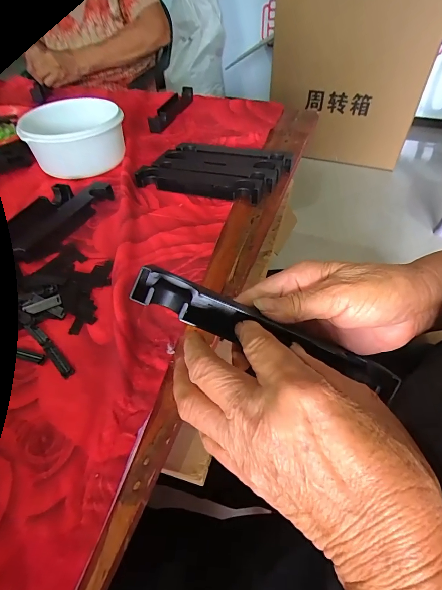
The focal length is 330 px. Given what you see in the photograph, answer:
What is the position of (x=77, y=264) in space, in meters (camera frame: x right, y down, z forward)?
(-0.176, -0.038, 0.403)

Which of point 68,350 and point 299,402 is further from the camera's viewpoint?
point 68,350

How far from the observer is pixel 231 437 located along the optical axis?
0.17 meters

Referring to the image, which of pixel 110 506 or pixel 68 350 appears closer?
pixel 110 506

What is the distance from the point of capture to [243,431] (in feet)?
0.53

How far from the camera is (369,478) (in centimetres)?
14.0

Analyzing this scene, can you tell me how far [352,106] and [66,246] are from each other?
54.10 inches

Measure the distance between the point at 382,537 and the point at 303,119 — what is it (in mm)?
715

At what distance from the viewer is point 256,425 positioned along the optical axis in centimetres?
15.6

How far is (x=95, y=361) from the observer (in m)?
0.31

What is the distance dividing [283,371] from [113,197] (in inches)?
16.72

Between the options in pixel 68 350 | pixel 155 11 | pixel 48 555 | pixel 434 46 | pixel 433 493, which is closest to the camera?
pixel 433 493

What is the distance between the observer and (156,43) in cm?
87.3

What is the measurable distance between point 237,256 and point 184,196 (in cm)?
15.5

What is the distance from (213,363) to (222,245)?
0.26 meters

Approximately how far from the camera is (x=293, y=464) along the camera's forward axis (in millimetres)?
149

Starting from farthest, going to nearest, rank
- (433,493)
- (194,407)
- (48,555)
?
(48,555) → (194,407) → (433,493)

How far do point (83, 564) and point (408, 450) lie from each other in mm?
210

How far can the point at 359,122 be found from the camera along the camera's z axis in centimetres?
139.8

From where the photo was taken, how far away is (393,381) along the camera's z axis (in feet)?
0.77

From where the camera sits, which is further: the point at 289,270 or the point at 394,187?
the point at 394,187

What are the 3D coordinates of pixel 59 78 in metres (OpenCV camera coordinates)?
(-0.398, -0.532, 0.808)

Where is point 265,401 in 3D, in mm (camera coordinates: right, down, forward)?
(22, 52, 160)
